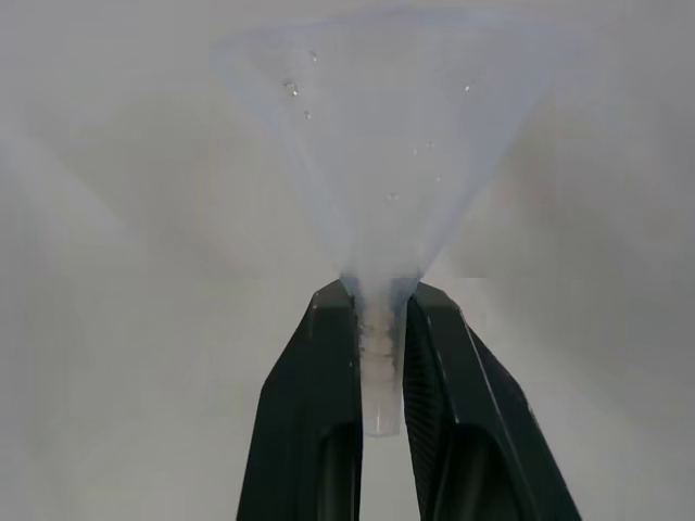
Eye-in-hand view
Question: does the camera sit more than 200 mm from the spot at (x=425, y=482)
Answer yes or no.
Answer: no

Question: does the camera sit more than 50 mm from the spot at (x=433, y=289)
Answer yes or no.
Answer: yes

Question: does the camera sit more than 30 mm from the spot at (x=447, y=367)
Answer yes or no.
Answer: yes

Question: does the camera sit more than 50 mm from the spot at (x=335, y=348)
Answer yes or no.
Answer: yes

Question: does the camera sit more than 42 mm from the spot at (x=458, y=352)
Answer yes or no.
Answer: yes

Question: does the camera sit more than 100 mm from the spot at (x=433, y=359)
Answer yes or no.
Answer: no

